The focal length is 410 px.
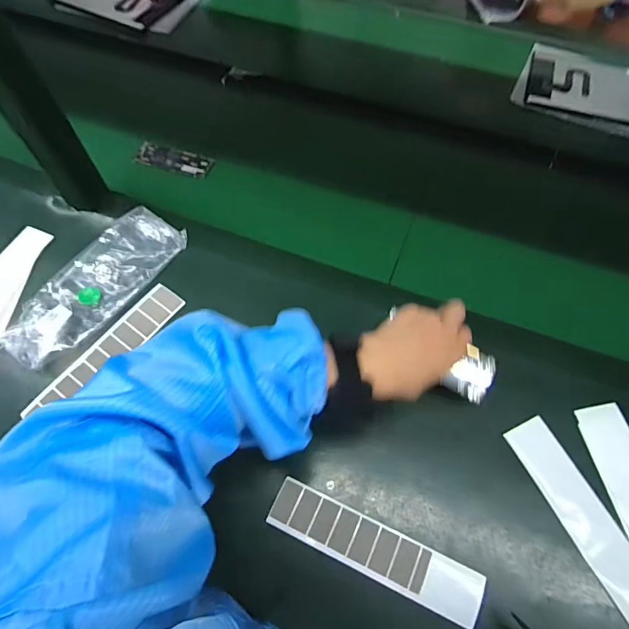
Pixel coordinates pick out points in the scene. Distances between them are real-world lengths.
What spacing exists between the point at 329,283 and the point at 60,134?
0.380 m

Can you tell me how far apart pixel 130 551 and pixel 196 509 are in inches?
2.66

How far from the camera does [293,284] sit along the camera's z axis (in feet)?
1.863

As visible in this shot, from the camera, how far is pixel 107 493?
0.703 feet

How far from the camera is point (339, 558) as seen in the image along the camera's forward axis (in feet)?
1.269

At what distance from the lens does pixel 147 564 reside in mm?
208

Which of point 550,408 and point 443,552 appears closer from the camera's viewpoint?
point 443,552

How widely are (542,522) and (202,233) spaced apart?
0.534 metres

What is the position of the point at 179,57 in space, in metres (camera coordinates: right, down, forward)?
(-0.362, -0.688, 1.145)

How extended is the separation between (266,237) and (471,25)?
622 millimetres

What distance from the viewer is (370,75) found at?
111.7 cm

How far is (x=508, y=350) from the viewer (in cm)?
51.3

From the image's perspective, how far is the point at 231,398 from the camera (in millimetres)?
287

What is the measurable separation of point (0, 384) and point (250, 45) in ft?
3.344

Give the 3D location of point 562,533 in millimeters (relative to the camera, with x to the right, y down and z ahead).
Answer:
(249, 221, 390)

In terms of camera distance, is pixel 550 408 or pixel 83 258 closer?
pixel 550 408

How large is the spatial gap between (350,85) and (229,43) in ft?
1.087

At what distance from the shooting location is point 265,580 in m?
0.402

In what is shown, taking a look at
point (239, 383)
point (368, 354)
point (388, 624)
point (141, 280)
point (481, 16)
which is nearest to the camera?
point (239, 383)

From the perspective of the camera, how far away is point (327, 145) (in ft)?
2.435

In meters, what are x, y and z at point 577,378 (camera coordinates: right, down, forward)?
(0.306, 0.076, 0.462)

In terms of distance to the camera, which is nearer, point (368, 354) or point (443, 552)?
point (368, 354)

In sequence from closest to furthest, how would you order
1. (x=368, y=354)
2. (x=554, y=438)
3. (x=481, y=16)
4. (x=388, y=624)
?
(x=368, y=354)
(x=388, y=624)
(x=554, y=438)
(x=481, y=16)
